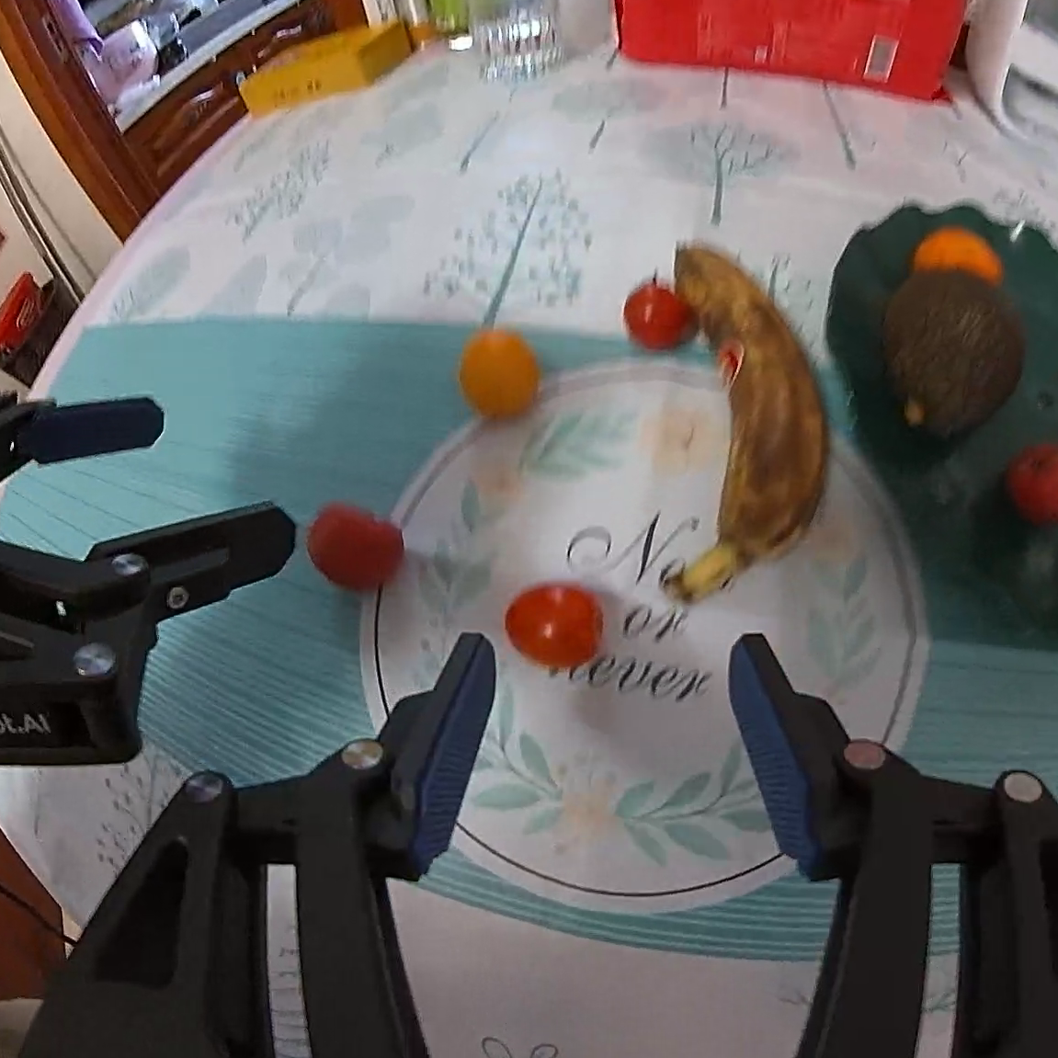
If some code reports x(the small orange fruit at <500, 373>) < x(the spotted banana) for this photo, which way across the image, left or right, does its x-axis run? right
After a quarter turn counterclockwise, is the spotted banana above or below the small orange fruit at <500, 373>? above
